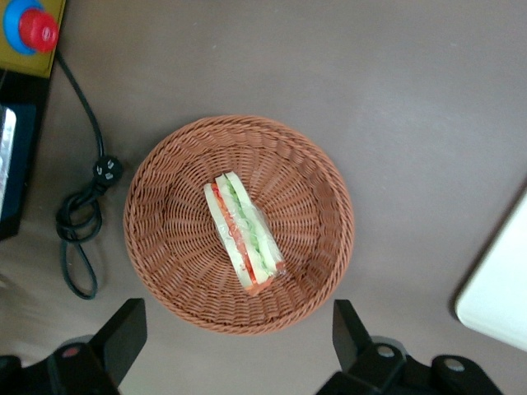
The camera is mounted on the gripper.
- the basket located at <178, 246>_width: 28.9 centimetres
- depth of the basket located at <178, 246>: 45.5 centimetres
